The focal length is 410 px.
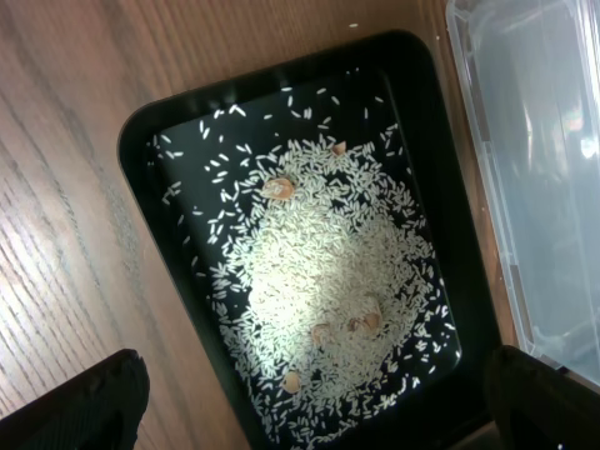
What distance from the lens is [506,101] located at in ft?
1.00

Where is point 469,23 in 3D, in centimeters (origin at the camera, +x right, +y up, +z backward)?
(12.4, 14.7, -29.1)

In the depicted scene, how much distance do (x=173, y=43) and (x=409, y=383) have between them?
0.965 ft

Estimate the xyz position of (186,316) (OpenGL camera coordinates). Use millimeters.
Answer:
(-73, -59, -264)

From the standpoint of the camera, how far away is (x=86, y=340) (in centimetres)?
24.8

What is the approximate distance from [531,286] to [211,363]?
27.0cm

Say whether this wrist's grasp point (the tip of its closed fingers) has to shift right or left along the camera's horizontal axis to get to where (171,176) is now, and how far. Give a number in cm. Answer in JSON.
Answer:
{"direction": "left", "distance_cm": 7.9}

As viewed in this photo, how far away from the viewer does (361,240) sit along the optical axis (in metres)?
0.29

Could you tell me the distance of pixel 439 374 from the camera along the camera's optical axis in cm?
32.7

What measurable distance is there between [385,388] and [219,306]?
147mm

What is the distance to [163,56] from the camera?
0.24 metres

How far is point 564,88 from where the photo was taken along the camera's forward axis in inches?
12.64

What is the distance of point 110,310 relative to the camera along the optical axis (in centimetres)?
25.0

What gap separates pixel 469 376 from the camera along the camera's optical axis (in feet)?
1.08

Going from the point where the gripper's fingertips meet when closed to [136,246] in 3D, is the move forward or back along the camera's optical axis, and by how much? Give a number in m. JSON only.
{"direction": "forward", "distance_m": 0.154}

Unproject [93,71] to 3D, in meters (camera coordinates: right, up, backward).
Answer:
(-0.116, 0.086, -0.230)

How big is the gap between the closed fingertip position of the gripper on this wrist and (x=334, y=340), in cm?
20.6

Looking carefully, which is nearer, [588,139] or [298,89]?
[298,89]

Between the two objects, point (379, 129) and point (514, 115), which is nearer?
point (379, 129)

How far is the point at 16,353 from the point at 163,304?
84mm

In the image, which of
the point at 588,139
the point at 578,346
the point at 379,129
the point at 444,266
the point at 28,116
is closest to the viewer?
the point at 28,116

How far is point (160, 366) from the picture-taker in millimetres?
263

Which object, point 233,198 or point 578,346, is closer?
point 233,198

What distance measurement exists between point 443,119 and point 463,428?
24.7 cm

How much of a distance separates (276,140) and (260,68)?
4.6cm

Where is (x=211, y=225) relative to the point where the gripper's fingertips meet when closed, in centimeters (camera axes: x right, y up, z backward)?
(-5.8, 3.3, -16.3)

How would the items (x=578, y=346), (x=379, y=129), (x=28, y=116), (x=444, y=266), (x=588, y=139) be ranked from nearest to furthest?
(x=28, y=116)
(x=379, y=129)
(x=444, y=266)
(x=588, y=139)
(x=578, y=346)
